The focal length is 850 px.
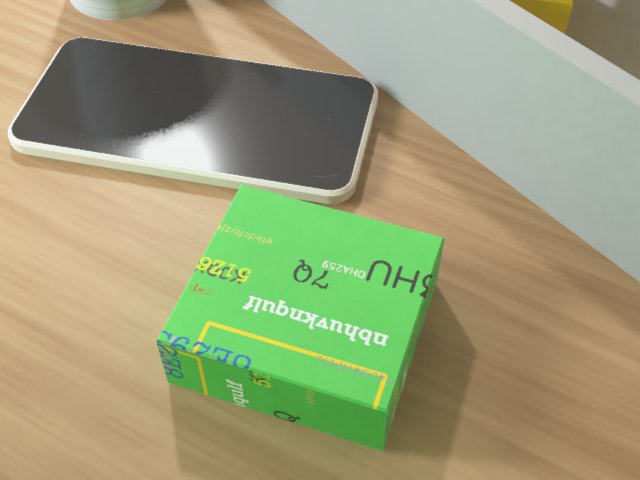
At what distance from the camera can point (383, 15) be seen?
14.76 inches

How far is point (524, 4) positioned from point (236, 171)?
0.16 m

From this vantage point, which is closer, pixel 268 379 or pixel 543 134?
pixel 268 379

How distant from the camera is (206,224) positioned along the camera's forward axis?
0.35m

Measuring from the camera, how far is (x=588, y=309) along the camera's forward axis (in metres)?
0.33

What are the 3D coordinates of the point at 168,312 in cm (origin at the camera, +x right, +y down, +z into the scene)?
(-5.8, 2.8, 32.7)

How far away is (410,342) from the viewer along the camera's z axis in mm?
284

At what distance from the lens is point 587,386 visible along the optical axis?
0.31 m

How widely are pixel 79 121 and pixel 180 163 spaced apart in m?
0.06

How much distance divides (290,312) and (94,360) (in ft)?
0.26

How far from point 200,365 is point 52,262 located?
0.09 metres

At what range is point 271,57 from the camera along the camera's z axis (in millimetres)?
421

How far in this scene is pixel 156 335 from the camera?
32.0 cm

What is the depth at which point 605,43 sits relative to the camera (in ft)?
1.39

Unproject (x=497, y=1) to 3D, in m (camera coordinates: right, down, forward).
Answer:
(0.068, -0.092, 0.326)

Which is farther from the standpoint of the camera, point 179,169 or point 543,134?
point 179,169

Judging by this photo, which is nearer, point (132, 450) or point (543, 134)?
point (132, 450)

